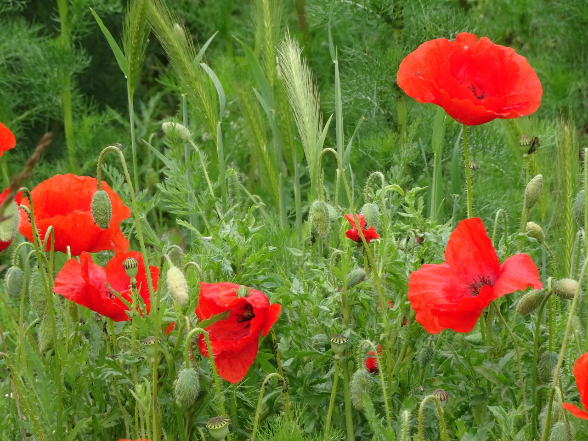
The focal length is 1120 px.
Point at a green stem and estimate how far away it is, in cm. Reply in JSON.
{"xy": [466, 169], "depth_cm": 56.9}
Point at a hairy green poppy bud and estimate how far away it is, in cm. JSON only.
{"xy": [37, 294], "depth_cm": 55.9}
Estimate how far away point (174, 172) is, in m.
0.65
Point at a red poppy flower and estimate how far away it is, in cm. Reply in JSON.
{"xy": [471, 79], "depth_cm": 58.4}
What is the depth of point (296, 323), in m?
0.60
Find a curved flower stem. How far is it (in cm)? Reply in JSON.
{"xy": [516, 351], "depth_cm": 54.5}
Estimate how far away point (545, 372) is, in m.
0.55
